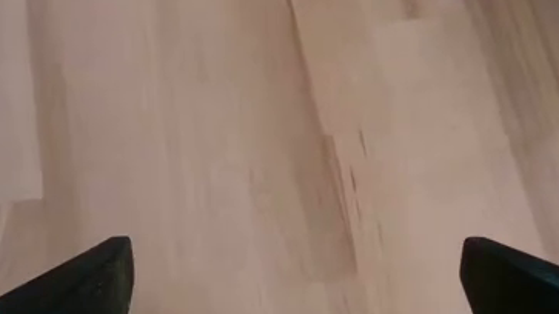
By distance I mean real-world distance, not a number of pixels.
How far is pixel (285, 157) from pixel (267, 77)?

My estimate is 4.5 centimetres.

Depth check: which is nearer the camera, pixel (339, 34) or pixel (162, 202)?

Looks like pixel (162, 202).

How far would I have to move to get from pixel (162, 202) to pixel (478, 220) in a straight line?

That's roughly 16.8 centimetres.

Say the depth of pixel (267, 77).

It's 26.5 centimetres away.

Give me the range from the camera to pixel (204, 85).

It's roughly 25.5 centimetres from the lens.

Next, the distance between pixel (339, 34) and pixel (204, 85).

Close to 8.6 centimetres.

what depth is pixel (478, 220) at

It's 27.2 centimetres away.

